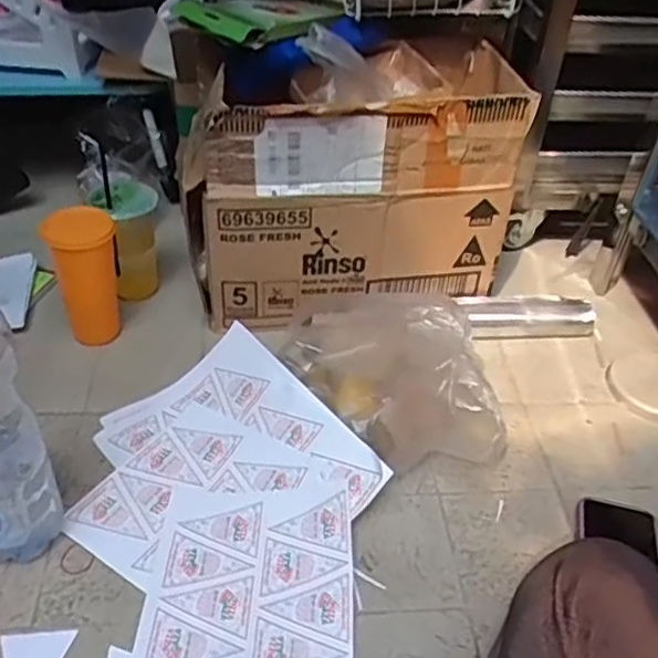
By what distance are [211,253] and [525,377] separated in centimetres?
42.6

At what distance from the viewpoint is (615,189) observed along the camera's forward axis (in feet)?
3.450

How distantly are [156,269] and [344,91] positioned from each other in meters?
0.364

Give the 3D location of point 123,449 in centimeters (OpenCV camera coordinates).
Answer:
(-23.1, 13.5, 79.8)

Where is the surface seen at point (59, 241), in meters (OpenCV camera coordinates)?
(-0.311, -0.101, 0.823)

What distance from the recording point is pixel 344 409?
0.812 m

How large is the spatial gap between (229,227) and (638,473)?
552 millimetres

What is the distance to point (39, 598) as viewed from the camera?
2.157 feet

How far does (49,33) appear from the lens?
3.335 feet

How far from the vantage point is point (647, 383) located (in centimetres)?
89.8

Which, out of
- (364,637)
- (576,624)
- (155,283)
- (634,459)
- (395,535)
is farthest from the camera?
(155,283)

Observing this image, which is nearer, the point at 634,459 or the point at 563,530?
the point at 563,530

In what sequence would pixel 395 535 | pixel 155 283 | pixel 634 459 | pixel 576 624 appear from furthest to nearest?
pixel 155 283, pixel 634 459, pixel 395 535, pixel 576 624

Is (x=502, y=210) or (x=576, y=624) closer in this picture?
(x=576, y=624)

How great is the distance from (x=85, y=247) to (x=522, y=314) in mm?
562

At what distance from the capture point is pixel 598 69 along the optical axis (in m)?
0.955

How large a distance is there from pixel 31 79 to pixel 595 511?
0.977m

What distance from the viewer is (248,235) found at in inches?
34.26

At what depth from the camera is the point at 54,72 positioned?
1057mm

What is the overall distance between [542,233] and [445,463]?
0.482 meters

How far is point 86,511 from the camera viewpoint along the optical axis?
2.394ft

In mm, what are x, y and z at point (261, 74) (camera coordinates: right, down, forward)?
(-85, -322, 908)

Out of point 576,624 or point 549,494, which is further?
point 549,494
